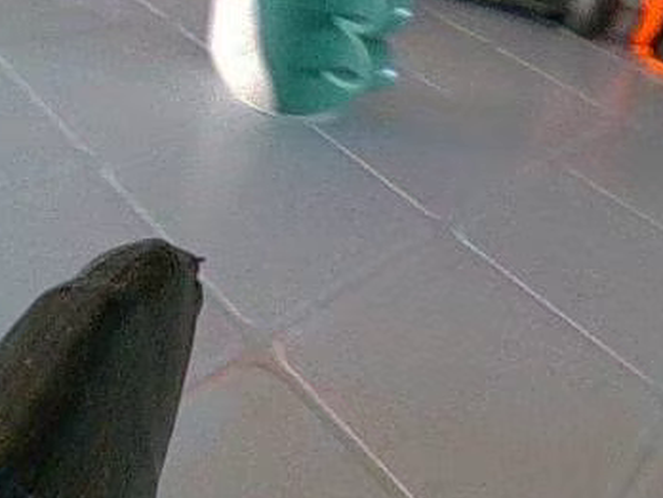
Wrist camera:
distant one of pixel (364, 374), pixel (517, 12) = pixel (517, 12)
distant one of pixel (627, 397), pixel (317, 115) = pixel (317, 115)
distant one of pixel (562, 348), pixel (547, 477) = pixel (562, 348)
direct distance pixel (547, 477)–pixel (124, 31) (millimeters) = 313
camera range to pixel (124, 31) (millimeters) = 410
